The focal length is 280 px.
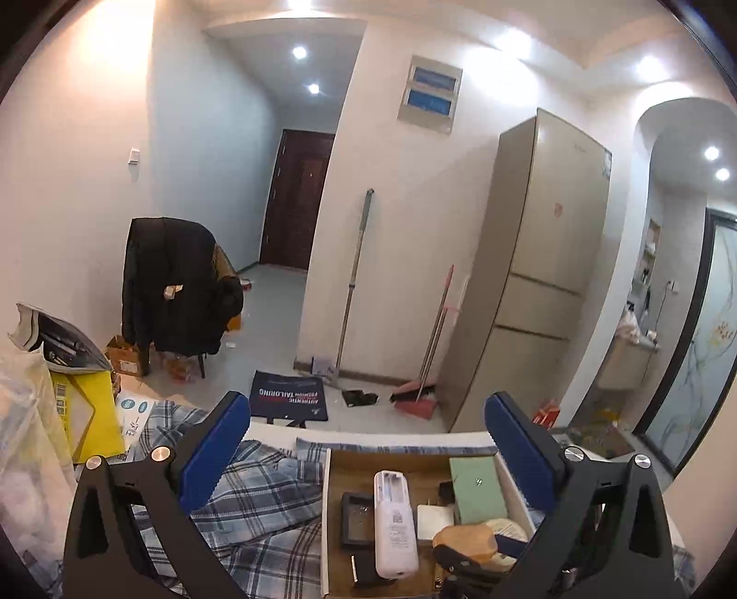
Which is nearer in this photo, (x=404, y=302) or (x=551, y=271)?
(x=551, y=271)

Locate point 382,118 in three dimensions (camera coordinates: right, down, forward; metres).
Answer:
(0.079, -1.082, 1.327)

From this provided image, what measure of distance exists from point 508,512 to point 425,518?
121 millimetres

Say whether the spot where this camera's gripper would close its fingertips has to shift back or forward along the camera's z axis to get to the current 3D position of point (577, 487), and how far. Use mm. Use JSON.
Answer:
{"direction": "back", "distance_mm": 81}

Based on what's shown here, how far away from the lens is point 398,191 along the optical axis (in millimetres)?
1467

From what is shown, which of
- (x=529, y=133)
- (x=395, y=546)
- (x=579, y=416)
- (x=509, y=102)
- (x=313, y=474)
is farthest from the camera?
(x=579, y=416)

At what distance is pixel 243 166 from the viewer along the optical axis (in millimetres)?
2768

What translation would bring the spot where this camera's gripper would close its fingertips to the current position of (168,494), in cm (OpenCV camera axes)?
(-5.1, 1.2, -8.3)

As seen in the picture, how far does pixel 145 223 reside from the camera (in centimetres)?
95.1

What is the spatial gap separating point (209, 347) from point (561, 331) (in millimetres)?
1833

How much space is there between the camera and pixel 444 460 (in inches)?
12.85

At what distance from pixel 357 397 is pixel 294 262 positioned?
301.9 cm

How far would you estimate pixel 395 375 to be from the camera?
1.814 metres

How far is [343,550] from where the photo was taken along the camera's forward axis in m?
0.211

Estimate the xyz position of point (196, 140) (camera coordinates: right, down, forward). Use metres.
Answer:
(-1.419, -1.409, 1.699)

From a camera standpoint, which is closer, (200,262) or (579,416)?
(200,262)

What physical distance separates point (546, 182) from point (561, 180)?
0.091 metres

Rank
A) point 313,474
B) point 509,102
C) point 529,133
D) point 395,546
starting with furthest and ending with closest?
point 509,102, point 529,133, point 313,474, point 395,546

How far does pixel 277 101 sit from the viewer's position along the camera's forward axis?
2.941 m

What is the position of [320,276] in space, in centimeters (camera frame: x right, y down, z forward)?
(-27.7, -20.1, 160.7)

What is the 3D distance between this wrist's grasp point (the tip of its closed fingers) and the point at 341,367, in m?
1.698

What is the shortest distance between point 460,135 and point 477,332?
1.126m

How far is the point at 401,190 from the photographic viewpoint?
4.801 feet

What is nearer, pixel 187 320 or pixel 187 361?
pixel 187 320

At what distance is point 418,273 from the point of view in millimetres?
1603

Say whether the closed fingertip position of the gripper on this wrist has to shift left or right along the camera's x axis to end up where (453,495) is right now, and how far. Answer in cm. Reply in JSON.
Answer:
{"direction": "right", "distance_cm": 10.3}

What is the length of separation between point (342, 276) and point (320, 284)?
14.0 cm
